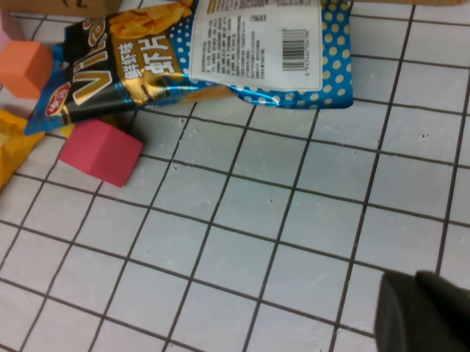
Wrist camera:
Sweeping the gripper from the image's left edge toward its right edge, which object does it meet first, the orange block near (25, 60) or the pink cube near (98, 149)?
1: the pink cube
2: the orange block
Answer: 2
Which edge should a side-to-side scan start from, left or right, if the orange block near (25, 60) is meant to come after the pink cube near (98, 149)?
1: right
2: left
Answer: 1
